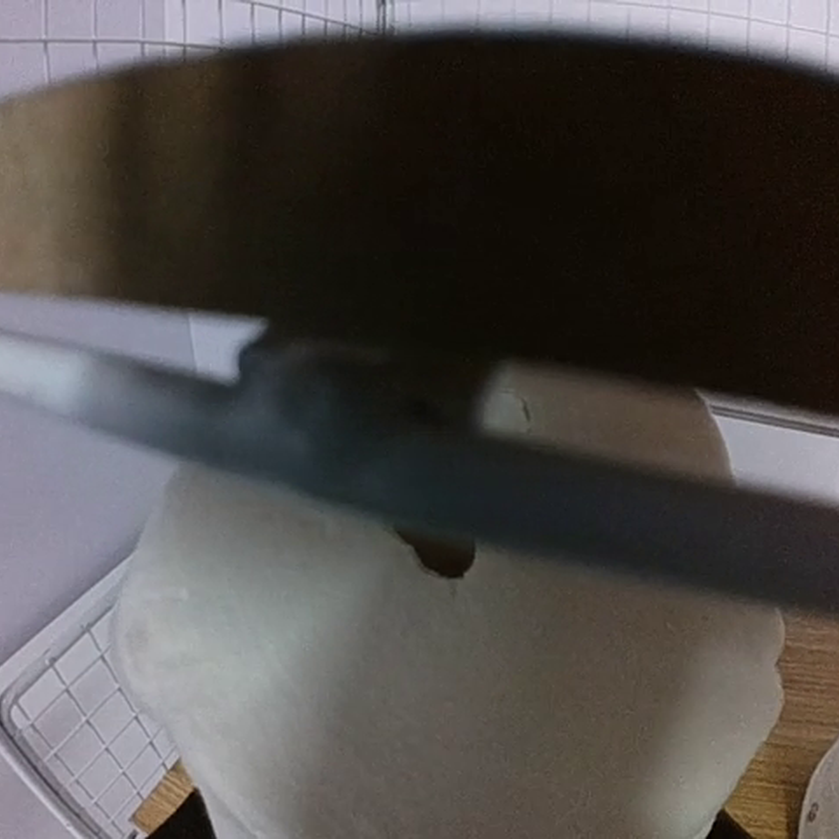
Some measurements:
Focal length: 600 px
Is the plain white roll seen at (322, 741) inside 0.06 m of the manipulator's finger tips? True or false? true
